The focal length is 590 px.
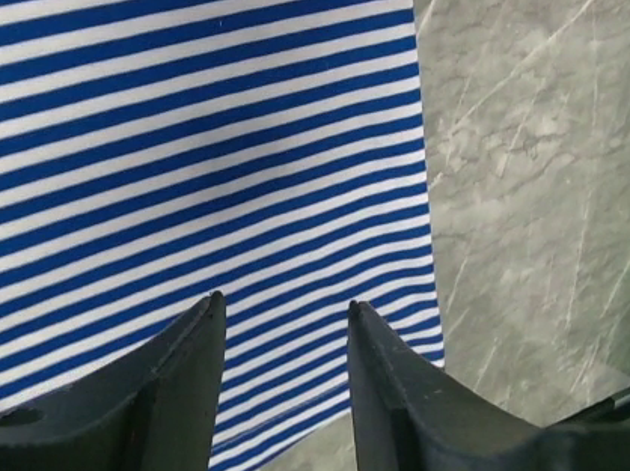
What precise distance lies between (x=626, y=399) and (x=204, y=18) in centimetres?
41.0

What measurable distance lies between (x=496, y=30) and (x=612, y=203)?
14.3 cm

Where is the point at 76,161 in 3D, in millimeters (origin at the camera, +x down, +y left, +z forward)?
(-22, 73, 178)

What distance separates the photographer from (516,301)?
0.318 m

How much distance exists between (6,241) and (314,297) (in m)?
0.118

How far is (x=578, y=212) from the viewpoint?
31.5cm

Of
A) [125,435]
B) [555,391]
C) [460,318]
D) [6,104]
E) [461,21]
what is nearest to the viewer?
[125,435]

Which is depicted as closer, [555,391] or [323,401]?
[323,401]

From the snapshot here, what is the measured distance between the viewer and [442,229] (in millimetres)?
269

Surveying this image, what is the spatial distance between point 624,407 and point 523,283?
0.193m

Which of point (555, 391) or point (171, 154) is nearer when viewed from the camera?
point (171, 154)

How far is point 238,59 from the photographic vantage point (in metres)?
0.192

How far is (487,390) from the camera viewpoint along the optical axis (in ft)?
1.102

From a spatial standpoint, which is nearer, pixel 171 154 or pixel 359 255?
pixel 171 154

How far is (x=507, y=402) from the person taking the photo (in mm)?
352

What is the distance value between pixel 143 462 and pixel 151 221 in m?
0.129

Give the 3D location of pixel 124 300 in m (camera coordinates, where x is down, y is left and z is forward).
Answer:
(0.022, 0.066, 0.203)

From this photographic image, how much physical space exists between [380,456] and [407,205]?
17.7 cm

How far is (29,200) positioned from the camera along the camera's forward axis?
6.91 inches

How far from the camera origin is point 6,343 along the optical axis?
0.617 ft

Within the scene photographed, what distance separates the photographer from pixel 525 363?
0.346 meters

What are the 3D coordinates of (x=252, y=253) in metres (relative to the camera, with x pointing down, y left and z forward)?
(0.007, 0.024, 0.222)

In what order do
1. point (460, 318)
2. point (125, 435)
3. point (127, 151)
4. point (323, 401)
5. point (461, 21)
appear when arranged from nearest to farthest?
point (125, 435) < point (127, 151) < point (461, 21) < point (323, 401) < point (460, 318)
